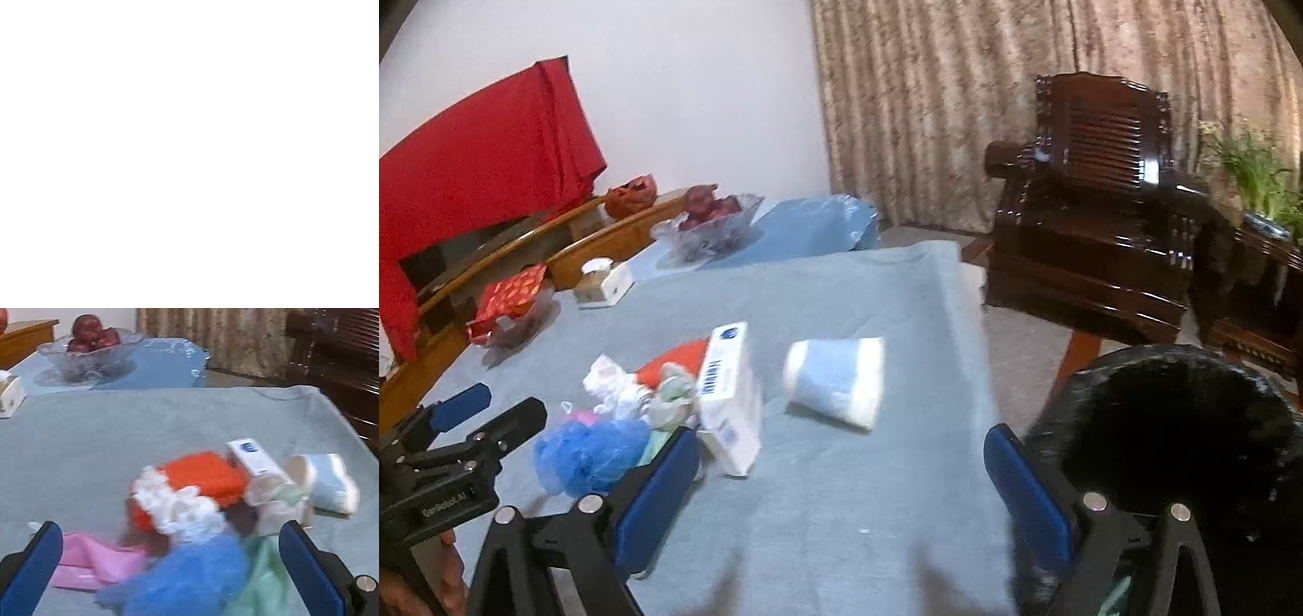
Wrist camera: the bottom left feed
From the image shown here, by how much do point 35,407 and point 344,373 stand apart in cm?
142.8

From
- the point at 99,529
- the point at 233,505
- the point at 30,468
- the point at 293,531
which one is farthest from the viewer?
the point at 30,468

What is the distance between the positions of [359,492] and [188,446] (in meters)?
0.24

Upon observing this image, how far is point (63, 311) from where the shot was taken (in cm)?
164.7

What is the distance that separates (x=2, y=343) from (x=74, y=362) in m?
0.82

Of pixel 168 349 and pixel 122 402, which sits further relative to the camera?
pixel 168 349

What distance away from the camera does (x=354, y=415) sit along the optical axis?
119.0 centimetres

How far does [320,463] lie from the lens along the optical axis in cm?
29.6

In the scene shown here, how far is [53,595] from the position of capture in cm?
20.5

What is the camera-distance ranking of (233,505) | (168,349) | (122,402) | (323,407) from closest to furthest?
(233,505) < (323,407) < (122,402) < (168,349)

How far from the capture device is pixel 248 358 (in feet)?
7.11

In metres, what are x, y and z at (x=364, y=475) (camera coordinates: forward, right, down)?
(0.328, 0.230, 0.019)

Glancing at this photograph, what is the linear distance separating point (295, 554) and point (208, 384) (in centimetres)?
202.2

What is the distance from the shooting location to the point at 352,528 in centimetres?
27.2

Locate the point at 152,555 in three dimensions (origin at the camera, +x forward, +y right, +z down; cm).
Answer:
(24.9, -3.3, 8.5)

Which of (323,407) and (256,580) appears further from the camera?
(323,407)

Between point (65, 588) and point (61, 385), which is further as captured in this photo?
point (61, 385)

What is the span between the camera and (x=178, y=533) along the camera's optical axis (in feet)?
0.67

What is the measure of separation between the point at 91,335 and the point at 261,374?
6.009 feet

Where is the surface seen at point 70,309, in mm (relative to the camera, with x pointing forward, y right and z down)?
(1702, -829, -1076)

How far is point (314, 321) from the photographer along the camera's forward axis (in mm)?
1115

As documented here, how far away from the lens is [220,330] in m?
2.14

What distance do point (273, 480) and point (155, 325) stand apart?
8.243ft
